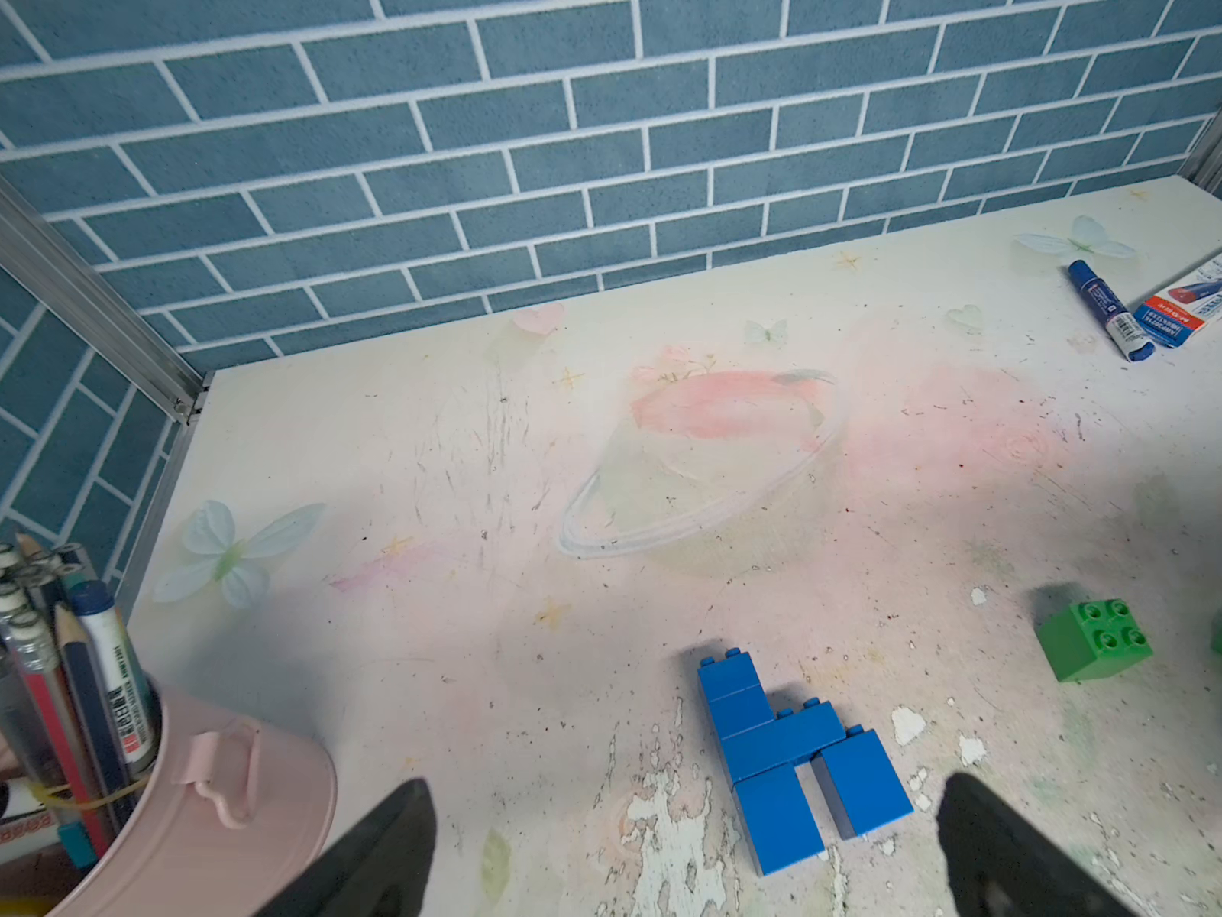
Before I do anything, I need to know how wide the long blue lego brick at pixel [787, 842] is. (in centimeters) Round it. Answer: About 3 cm
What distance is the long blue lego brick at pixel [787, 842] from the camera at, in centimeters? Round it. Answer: About 25 cm
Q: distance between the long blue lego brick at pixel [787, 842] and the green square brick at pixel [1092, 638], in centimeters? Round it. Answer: About 20 cm
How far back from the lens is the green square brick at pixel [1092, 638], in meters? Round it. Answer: About 0.28 m
